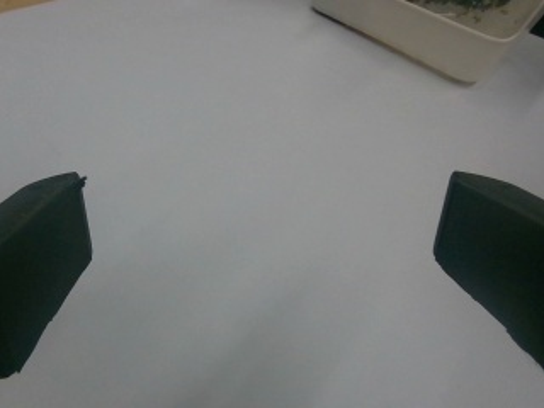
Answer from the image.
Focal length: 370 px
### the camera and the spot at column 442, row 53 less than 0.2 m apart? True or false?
false

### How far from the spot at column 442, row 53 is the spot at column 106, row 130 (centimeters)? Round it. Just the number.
33

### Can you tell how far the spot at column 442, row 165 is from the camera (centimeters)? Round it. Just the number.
31

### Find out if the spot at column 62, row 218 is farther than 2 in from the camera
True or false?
true

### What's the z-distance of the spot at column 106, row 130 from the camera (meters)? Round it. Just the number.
0.25

